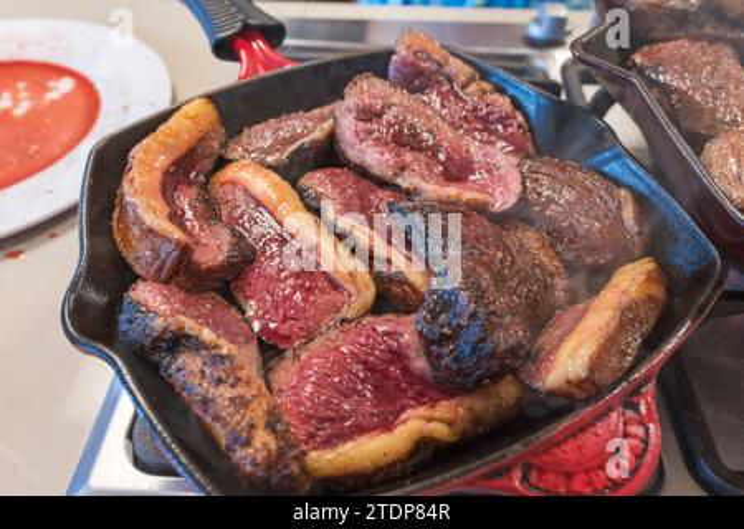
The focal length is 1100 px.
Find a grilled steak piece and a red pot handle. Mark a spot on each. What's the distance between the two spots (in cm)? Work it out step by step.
Grilled steak piece: pixel (374, 402), depth: about 45.3 cm
Red pot handle: pixel (587, 457), depth: about 46.0 cm
Offset across the image: about 9.2 cm
Depth offset = 46.0 - 45.3 = 0.7 cm
Straight-line distance = sqrt(offset across the image^2 + depth offset^2) = sqrt(9.2^2 + 0.7^2) = 9.2 cm
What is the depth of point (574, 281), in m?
0.509
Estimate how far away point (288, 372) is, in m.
0.459
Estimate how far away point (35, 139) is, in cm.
67.8
